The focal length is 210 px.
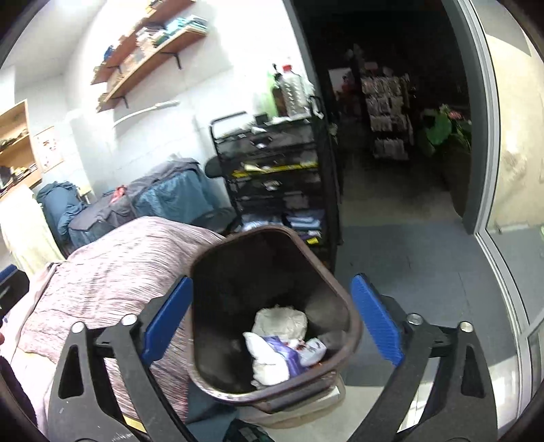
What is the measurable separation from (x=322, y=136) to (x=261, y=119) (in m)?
0.21

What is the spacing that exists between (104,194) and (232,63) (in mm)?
2315

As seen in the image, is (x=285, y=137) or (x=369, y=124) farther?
(x=369, y=124)

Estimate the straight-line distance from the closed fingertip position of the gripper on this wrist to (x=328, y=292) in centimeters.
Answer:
17.2

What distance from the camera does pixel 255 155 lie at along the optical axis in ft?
2.13

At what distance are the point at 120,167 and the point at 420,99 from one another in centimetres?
363.5

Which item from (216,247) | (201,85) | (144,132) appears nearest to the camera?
(216,247)

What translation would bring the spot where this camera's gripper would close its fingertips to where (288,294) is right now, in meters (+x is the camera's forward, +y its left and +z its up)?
(0.353, -0.035, -0.142)

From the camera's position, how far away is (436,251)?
97.7cm

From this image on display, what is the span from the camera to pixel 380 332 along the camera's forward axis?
7.5 centimetres

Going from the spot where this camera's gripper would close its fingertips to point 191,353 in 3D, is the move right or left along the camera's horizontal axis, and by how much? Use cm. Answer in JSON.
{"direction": "left", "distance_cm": 9.8}

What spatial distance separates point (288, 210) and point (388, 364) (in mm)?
733

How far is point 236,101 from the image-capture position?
1.03 m

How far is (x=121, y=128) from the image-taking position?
1.40m

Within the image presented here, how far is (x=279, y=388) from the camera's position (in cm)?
15.1

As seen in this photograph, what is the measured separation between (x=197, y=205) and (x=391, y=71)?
2641mm

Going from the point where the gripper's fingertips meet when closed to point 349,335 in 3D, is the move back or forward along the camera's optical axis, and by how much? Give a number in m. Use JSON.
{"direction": "forward", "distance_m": 0.058}

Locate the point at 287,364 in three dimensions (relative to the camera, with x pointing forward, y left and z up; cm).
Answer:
(32.0, -2.6, -26.7)

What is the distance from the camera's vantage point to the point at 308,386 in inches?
5.99

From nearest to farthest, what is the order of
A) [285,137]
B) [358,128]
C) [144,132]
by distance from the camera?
1. [285,137]
2. [144,132]
3. [358,128]

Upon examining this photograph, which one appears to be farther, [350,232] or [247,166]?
[350,232]

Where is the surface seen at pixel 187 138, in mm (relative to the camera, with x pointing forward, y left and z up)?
(1258, 583, 549)

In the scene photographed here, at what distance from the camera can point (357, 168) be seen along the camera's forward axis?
243.6 cm

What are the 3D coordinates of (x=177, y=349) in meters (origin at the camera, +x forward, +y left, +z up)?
(0.220, 0.129, -0.174)

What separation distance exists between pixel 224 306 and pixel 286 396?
30.8 centimetres

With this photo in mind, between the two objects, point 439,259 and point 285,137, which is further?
point 439,259

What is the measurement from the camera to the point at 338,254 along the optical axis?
123.7 centimetres
